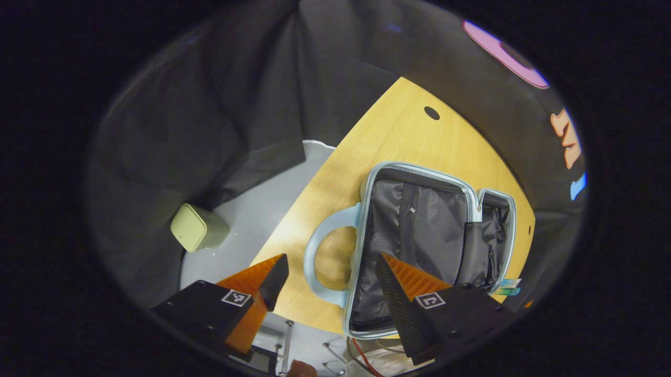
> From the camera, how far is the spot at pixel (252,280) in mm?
roughly 78 millimeters
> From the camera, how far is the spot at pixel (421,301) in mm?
roughly 53 millimeters
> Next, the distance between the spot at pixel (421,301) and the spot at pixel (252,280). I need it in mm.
roughly 93 millimeters
